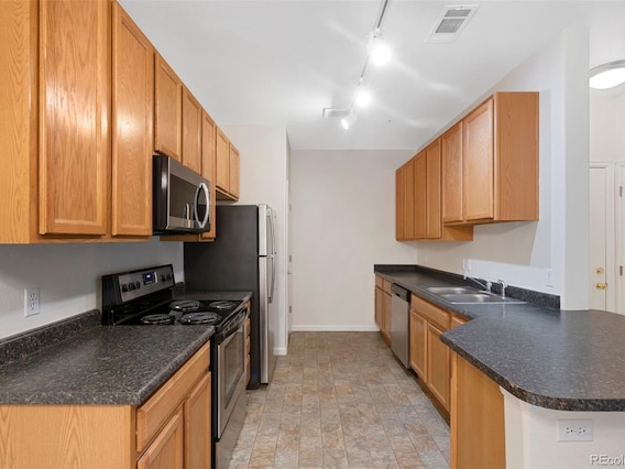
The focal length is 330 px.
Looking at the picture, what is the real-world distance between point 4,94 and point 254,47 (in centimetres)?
169

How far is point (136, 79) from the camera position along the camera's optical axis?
1578mm

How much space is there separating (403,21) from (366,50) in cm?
32

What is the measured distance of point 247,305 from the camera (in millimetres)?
2832

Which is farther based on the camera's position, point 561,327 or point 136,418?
point 561,327

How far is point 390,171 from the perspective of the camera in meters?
5.13

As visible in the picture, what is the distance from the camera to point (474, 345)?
1471 millimetres

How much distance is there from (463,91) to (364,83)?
0.97 metres

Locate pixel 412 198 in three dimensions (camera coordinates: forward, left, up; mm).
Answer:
(4212, -1266, 455)

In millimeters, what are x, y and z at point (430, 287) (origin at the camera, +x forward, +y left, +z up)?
(3299, -1178, -532)

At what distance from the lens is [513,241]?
2.62 m

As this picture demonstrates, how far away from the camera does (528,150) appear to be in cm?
231

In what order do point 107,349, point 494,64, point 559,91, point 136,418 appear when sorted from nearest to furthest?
point 136,418
point 107,349
point 559,91
point 494,64

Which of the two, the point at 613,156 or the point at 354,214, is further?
the point at 354,214

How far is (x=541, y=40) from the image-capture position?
2241mm

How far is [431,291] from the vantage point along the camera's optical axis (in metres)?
3.16

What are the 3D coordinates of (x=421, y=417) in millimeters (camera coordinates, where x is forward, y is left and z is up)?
(2638, -872, -1460)

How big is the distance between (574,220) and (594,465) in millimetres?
1537

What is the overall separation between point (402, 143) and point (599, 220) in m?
2.48

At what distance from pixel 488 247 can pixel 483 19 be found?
5.96 feet

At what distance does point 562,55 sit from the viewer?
6.97 feet

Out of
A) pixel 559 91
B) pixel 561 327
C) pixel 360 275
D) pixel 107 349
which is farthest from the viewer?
pixel 360 275

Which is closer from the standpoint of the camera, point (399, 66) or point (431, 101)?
point (399, 66)
